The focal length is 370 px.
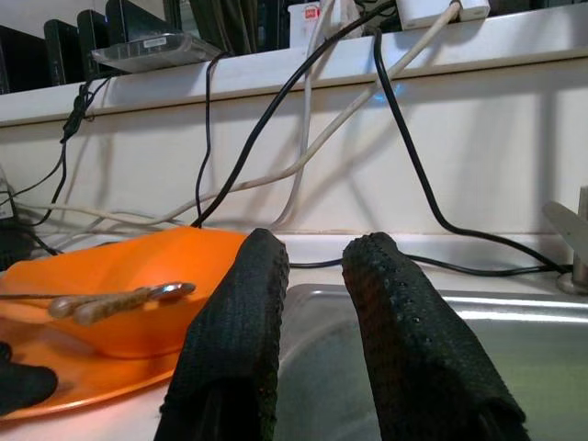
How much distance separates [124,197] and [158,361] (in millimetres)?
315

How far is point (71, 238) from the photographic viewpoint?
1.732ft

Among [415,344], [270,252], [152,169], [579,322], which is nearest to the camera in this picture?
[415,344]

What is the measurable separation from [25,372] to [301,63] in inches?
13.13

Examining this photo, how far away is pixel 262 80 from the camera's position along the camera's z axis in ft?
1.276

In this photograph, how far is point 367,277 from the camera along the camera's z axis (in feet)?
0.275

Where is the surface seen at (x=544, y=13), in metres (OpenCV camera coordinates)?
(0.211, -0.173, 0.307)

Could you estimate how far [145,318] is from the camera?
233 millimetres

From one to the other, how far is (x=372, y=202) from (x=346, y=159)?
0.057 meters

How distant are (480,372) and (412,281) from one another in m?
0.021

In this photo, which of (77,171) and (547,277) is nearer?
(547,277)

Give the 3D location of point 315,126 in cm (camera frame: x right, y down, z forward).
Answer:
(2.4, -10.1, 40.3)

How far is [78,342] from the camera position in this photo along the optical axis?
0.275 metres

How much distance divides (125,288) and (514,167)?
39.1 cm

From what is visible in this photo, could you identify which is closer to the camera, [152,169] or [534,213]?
[534,213]

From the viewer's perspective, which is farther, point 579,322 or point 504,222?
point 504,222

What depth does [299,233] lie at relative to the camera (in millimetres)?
445

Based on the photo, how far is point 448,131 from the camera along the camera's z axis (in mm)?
372

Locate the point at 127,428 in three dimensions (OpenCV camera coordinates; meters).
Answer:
(-0.089, 0.113, 0.195)

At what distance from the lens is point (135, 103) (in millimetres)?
448

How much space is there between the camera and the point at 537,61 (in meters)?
0.331

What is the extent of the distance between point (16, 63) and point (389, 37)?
22.53 inches

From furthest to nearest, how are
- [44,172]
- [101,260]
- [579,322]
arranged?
[44,172] > [101,260] > [579,322]
